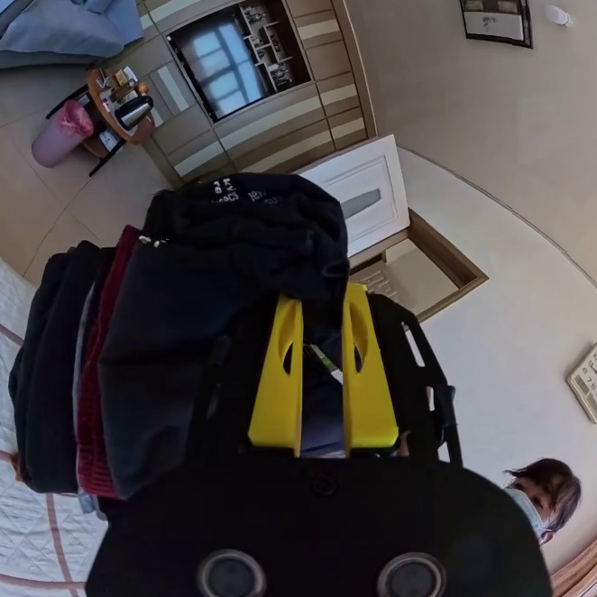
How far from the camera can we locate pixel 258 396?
0.241 ft

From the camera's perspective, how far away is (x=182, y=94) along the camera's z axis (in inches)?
79.79

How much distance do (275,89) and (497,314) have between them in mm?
3223

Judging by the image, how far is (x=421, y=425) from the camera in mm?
61

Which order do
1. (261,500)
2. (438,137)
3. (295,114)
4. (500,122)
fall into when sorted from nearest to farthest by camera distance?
(261,500) → (500,122) → (438,137) → (295,114)

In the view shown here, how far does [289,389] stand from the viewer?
0.247ft

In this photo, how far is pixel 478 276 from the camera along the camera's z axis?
56.97 inches

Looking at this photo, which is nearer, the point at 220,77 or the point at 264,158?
the point at 220,77

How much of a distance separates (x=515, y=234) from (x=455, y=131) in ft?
3.739

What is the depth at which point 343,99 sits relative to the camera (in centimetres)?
262.0

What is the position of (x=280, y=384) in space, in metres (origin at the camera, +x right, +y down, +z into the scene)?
(-0.006, 0.027, 0.077)

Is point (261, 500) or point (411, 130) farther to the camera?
point (411, 130)

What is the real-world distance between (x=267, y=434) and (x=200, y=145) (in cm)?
330.1

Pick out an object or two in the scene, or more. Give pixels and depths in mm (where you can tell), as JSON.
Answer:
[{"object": "white door", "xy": [360, 186], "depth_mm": 1828}, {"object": "small round table", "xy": [138, 134]}, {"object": "folded black short sleeve", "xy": [238, 244]}]

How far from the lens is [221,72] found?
6.764 ft

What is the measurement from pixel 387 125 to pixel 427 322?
273.0 cm

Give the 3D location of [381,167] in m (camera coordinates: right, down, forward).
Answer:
(0.647, -1.031, 1.758)

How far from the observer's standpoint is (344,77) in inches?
94.49
